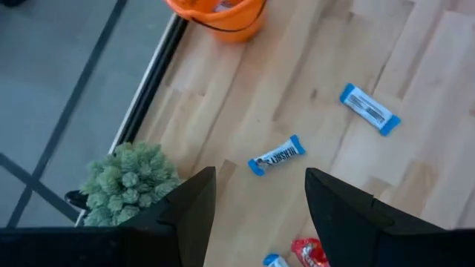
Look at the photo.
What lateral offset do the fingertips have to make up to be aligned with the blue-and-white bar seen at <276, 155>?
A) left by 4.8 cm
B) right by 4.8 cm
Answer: B
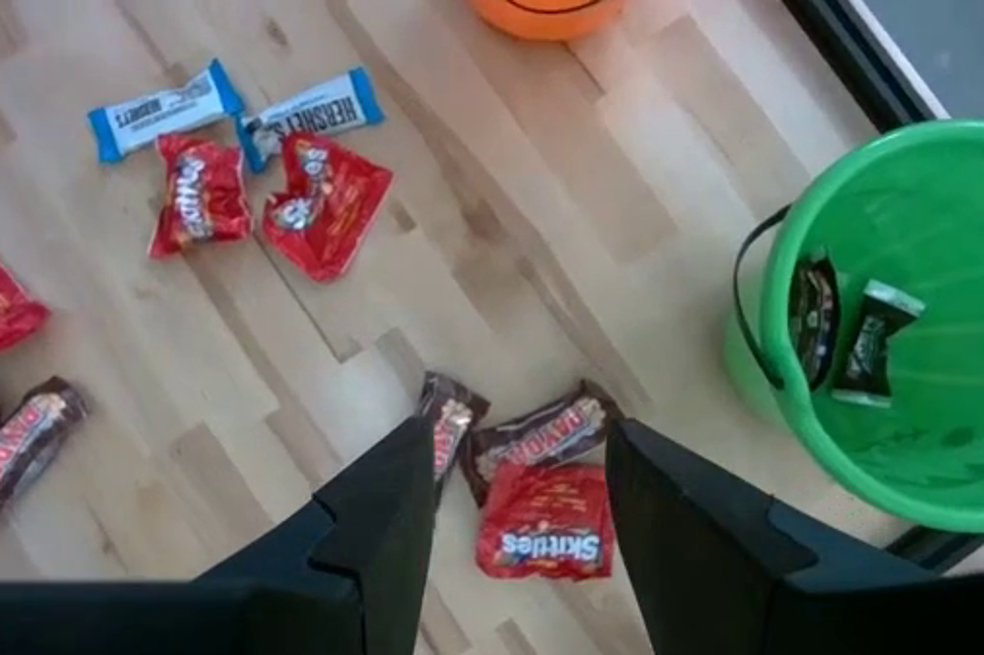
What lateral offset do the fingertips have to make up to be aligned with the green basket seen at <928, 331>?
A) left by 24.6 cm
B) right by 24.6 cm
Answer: B
